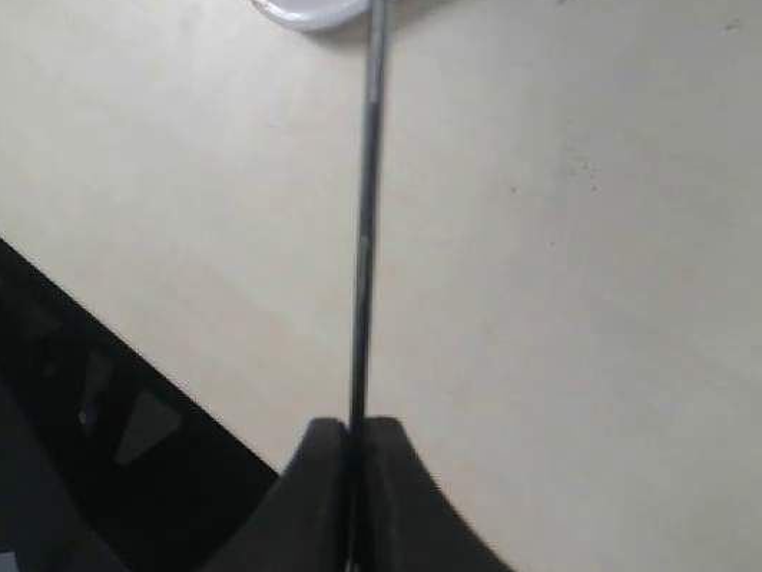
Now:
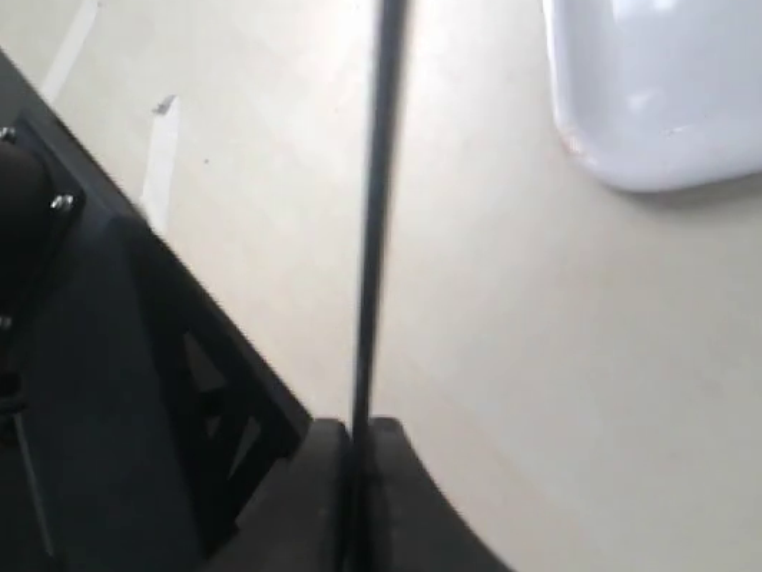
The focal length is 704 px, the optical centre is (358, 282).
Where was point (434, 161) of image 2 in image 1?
[159, 43]
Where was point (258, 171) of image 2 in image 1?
[8, 90]
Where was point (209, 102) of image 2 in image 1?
out of view
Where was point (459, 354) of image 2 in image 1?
[208, 224]
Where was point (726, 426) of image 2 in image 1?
[421, 229]
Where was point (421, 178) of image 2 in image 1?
[151, 62]
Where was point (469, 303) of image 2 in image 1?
[209, 173]
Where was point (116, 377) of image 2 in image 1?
out of view
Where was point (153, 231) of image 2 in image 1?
out of view
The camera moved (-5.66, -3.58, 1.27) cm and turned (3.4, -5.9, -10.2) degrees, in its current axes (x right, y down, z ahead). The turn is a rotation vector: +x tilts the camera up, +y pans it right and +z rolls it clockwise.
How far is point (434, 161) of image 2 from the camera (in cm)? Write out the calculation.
In image 1: (159, 43)
Lens distortion: small
With the camera's turn undone = (159, 43) rotated by (-3.4, 5.9, 10.2) degrees = (278, 69)
Shift in x = 278 − 434 = -156 px
Pixels from centre = 278 − 358 = -80 px
Depth = (focal length × move right − pixels from centre × move ahead) / shift = (704 × (-5.66) − (-80) × 1.27) / (-156) = (-3984.64 − (-101.6)) / (-156) = -3883.04 / (-156) = 24.9 cm
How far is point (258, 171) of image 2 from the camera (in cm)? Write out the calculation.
In image 1: (8, 90)
Lens distortion: small
With the camera's turn undone = (8, 90) rotated by (-3.4, 5.9, 10.2) degrees = (132, 92)
Shift in x = 132 − 258 = -126 px
Pixels from centre = 132 − 358 = -226 px
Depth = (focal length × move right − pixels from centre × move ahead) / shift = (704 × (-5.66) − (-226) × 1.27) / (-126) = (-3984.64 − (-287.02)) / (-126) = -3697.62 / (-126) = 29.3 cm
